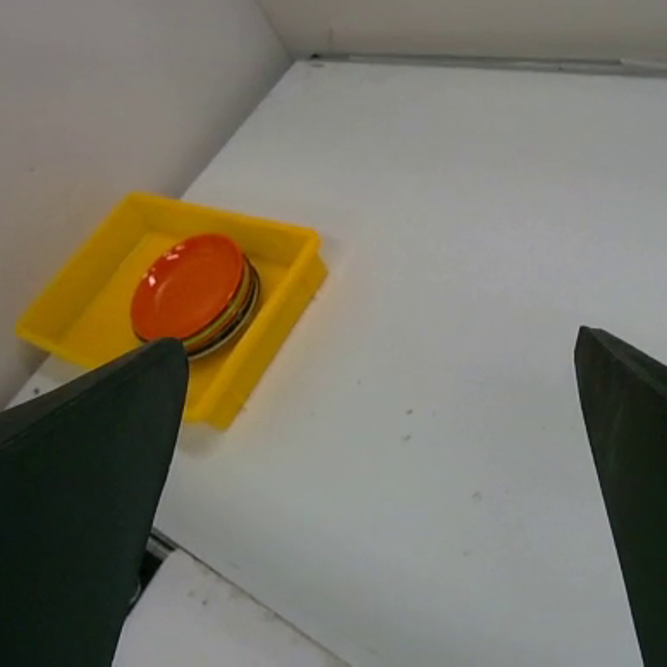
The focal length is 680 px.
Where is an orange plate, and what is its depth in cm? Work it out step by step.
Pixel: (191, 281)
Endpoints: (139, 336), (232, 243)
Size in pixels = √((232 − 139)² + (336 − 243)²) = 132 px
True size ≈ 15.1 cm
Depth = focal length × true size ÷ size in pixels = 680 × 15.1 ÷ 132 = 77.8 cm
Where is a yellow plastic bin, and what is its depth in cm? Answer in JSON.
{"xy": [78, 322], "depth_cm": 91.1}
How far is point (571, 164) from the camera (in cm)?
76.8
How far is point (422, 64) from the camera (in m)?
1.00
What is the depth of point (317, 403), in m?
0.69
